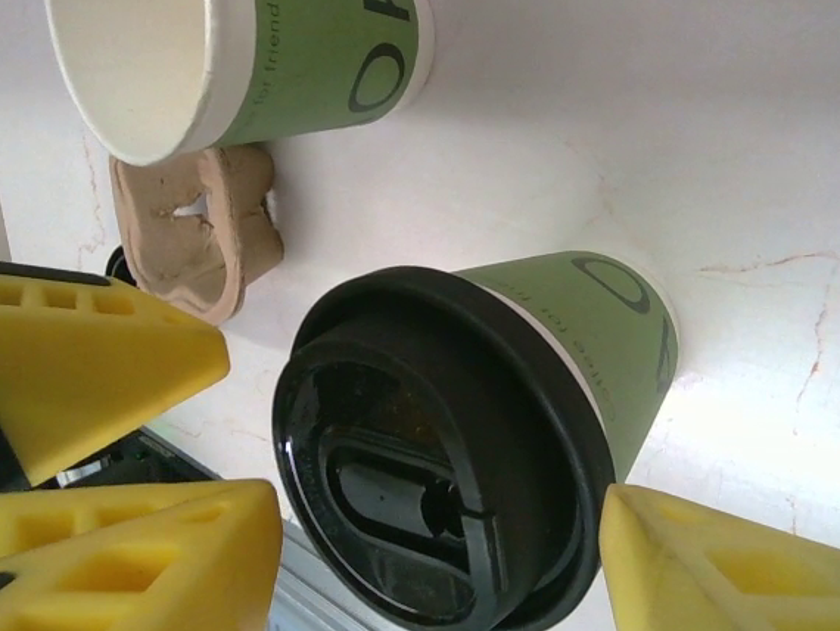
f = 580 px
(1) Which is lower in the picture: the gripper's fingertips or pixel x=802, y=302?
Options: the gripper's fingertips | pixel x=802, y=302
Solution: the gripper's fingertips
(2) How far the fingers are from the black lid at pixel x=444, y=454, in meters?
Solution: 0.014 m.
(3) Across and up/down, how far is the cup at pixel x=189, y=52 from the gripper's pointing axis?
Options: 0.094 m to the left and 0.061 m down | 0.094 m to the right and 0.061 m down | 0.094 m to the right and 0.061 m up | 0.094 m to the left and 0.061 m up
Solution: 0.094 m to the left and 0.061 m up
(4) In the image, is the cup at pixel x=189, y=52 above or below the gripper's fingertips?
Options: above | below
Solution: above
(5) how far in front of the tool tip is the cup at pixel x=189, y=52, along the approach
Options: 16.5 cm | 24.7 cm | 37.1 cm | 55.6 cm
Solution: 16.5 cm
